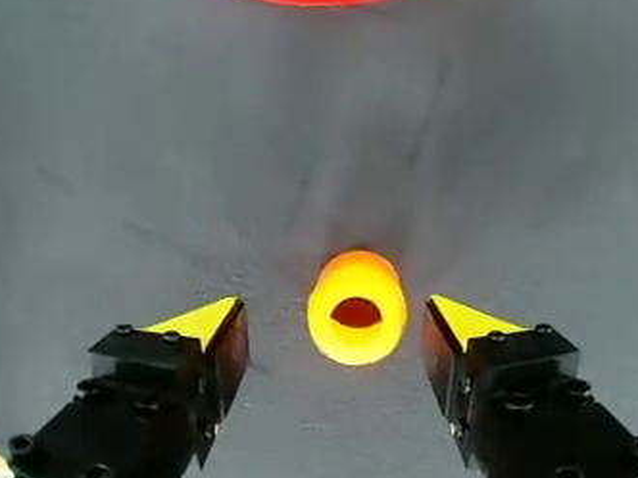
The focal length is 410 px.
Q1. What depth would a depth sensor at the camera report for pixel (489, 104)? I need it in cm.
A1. Estimated at 15.2 centimetres.

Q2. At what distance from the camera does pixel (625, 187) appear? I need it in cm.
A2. The camera is 14.6 centimetres from pixel (625, 187).

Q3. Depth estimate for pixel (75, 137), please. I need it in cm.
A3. 17.6 centimetres from the camera.

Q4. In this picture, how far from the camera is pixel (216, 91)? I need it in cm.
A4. About 16.6 centimetres.

